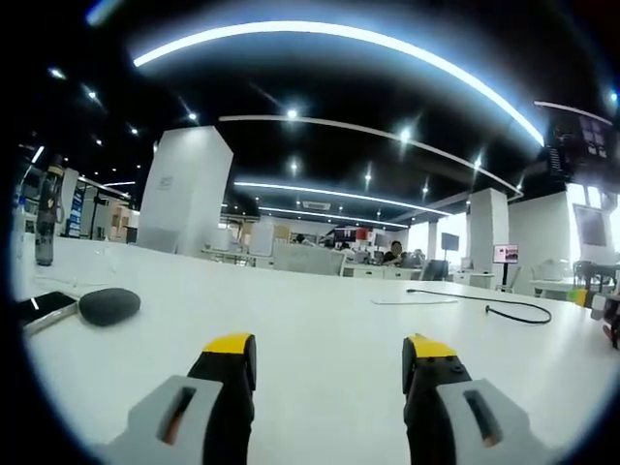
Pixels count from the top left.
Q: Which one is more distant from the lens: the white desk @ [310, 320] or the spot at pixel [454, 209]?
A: the spot at pixel [454, 209]
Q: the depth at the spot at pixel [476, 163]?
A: around 8.8 ft
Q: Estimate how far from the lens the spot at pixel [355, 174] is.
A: around 15.1 ft
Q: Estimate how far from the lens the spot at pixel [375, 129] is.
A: around 8.4 ft
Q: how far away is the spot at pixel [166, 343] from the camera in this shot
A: around 0.5 ft
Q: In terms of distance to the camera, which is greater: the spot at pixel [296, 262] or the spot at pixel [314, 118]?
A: the spot at pixel [314, 118]
